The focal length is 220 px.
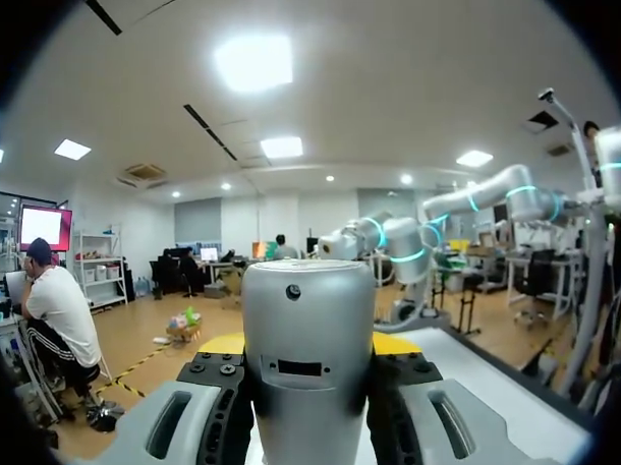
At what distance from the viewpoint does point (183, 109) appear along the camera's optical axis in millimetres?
1784

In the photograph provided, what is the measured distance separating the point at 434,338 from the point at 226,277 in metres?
3.562

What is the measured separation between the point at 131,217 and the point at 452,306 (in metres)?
6.603

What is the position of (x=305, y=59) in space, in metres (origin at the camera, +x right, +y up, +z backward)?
(-0.046, 1.490, -1.409)

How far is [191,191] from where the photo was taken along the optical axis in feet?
14.895

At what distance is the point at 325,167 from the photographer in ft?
13.136

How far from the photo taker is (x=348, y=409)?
6.3 centimetres

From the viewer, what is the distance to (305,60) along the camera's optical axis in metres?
1.419

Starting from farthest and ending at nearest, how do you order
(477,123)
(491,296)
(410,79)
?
(491,296) → (477,123) → (410,79)

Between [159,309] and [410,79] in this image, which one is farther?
[159,309]

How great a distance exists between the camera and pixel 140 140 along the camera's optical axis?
6.811 feet

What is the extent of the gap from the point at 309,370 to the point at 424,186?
589.0 centimetres

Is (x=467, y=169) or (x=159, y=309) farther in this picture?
(x=467, y=169)

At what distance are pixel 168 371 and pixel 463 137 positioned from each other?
4749 mm

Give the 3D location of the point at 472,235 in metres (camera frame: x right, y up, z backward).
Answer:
(3.793, -0.027, -4.009)

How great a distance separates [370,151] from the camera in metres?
3.406

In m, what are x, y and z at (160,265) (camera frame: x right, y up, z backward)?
(-3.642, -0.746, -4.267)

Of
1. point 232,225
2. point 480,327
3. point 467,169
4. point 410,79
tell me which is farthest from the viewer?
point 232,225

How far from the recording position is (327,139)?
119.83 inches

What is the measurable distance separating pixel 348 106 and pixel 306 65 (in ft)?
2.735

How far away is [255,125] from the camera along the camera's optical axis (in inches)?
97.62

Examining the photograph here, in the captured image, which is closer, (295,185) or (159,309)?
(159,309)

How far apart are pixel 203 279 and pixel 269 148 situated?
11.144ft
